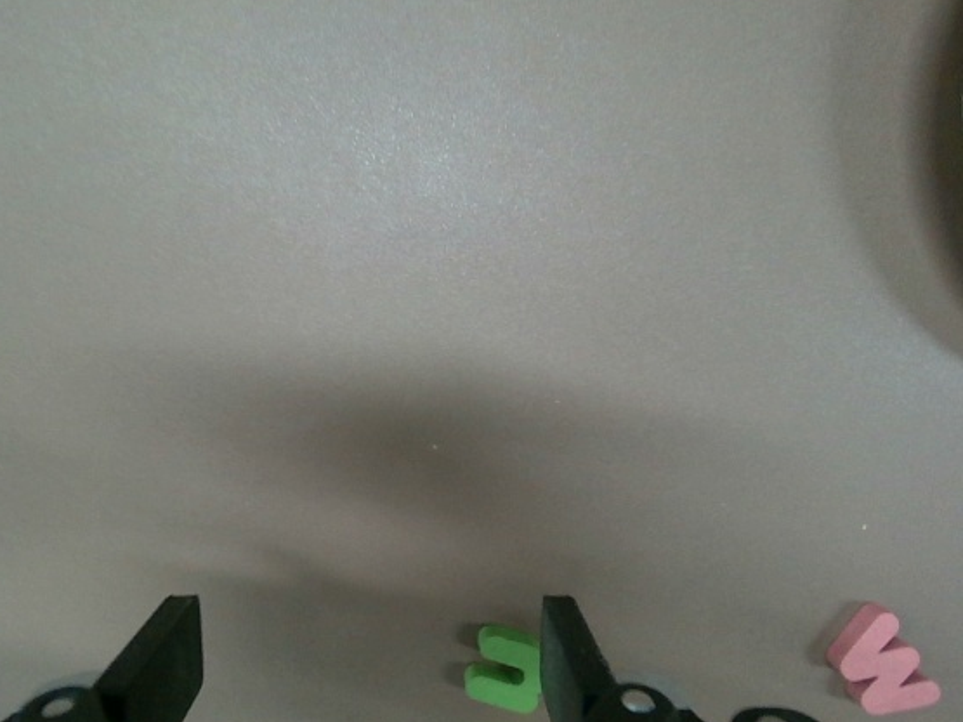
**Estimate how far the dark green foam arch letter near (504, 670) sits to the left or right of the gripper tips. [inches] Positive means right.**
1.6

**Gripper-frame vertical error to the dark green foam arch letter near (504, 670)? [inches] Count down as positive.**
1.7

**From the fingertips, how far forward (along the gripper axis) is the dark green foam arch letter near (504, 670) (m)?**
0.052

